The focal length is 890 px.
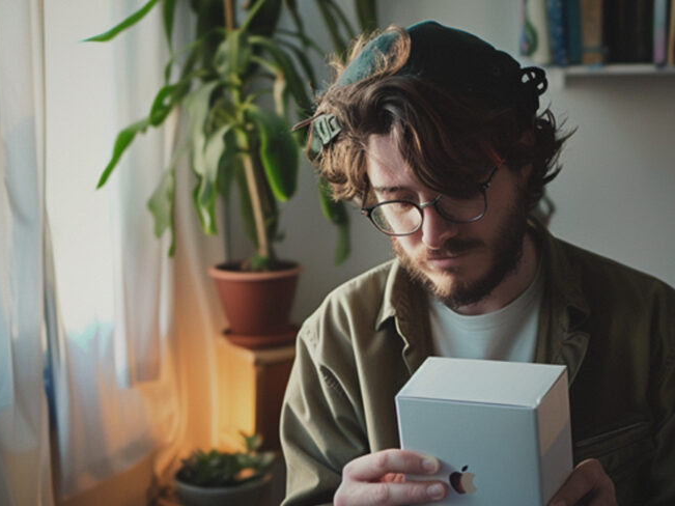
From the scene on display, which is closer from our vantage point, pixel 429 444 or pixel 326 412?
pixel 429 444

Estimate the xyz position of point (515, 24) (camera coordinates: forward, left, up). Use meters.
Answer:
(2.49, -0.50, 0.65)

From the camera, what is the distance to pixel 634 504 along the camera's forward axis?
4.14 feet

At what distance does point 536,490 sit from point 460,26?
6.16 ft

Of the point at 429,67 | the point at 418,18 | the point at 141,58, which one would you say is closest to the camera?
the point at 429,67

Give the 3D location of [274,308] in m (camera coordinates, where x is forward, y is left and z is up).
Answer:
(2.33, 0.17, -0.15)

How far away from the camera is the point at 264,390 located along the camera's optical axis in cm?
231

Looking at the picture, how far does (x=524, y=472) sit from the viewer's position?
91 centimetres

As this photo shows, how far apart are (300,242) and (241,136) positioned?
0.64 m

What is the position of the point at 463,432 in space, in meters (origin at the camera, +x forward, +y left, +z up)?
(0.91, -0.13, -0.19)

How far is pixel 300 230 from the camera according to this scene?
110 inches

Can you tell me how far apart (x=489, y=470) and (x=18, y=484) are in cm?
121

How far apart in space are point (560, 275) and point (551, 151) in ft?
0.67

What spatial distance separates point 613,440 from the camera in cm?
123

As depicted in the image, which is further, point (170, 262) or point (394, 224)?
point (170, 262)

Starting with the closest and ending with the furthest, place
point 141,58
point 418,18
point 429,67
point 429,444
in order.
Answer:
point 429,444 < point 429,67 < point 141,58 < point 418,18

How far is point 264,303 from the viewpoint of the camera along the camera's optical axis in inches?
91.2

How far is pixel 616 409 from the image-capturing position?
1.25 m

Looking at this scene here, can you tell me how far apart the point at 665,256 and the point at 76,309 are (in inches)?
62.3

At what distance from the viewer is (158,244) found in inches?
87.2

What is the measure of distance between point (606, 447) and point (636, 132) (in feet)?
4.66

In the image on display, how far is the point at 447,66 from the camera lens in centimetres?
116

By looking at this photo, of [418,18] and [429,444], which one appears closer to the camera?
[429,444]
